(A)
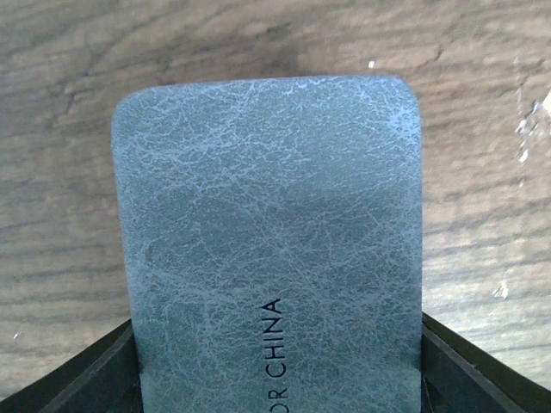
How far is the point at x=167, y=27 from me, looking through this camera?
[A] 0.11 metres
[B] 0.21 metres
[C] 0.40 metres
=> A
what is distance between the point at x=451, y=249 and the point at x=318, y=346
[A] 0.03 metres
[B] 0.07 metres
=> B
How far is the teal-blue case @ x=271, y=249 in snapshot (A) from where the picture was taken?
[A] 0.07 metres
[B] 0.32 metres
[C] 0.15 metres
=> A
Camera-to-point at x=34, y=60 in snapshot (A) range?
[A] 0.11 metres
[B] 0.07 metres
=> A
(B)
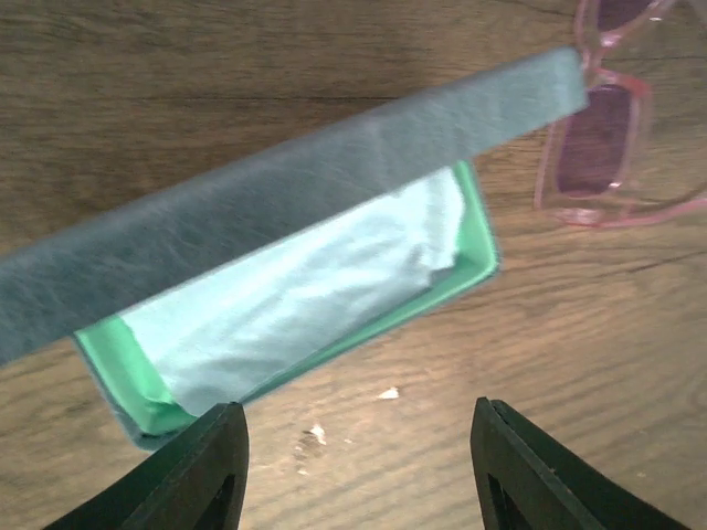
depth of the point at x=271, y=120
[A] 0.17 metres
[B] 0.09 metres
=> A
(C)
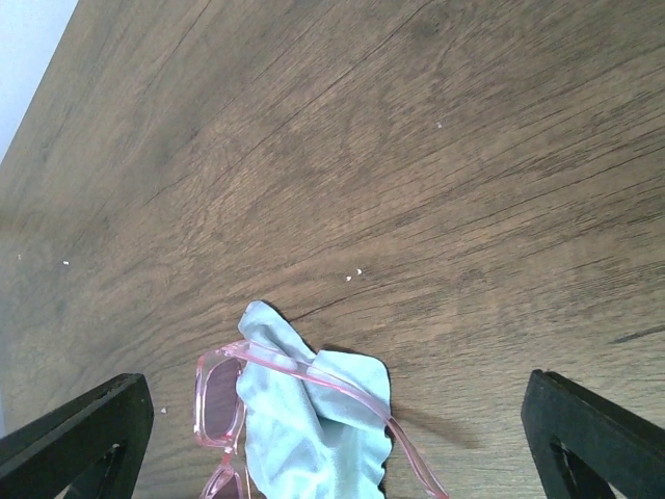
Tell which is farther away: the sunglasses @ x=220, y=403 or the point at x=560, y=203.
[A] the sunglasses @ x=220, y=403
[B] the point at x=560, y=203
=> A
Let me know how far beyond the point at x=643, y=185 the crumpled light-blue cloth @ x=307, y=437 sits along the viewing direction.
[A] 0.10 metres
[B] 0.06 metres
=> A
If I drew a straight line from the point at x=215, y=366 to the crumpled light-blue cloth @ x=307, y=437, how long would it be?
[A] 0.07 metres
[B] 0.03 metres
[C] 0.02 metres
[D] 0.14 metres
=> A
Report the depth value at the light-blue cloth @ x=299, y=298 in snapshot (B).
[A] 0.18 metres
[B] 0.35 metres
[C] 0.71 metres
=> A
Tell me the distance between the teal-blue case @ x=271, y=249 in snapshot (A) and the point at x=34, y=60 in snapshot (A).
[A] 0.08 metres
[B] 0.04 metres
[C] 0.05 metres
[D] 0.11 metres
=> D
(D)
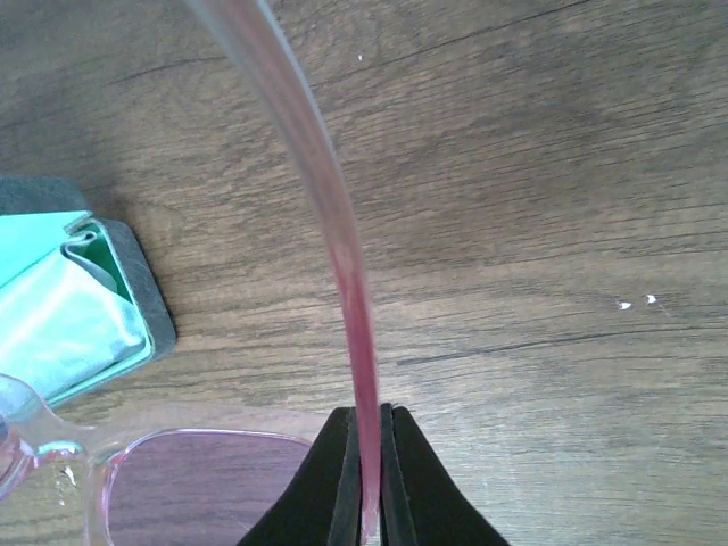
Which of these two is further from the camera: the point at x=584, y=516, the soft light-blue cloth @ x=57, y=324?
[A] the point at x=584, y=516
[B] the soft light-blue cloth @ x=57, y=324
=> B
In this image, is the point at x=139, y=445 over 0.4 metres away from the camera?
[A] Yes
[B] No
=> B
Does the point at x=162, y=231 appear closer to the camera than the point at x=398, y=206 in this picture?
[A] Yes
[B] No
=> B
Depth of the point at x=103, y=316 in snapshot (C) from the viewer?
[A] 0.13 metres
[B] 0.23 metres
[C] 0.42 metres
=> C
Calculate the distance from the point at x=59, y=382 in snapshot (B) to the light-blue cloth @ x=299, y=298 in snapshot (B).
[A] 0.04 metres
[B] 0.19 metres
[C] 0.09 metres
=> C
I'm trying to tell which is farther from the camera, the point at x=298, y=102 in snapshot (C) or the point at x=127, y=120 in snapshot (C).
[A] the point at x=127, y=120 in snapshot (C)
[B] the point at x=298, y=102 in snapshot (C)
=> A
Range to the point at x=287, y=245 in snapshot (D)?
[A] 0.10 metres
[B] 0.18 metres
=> B
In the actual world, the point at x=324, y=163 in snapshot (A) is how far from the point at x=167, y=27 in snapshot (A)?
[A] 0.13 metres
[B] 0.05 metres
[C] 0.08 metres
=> C
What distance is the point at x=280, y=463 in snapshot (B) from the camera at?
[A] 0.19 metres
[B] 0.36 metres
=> A
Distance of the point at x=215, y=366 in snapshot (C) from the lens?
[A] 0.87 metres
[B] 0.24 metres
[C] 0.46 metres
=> B
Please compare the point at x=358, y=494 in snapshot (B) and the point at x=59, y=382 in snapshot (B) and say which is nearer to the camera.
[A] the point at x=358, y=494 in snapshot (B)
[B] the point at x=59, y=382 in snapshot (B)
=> B
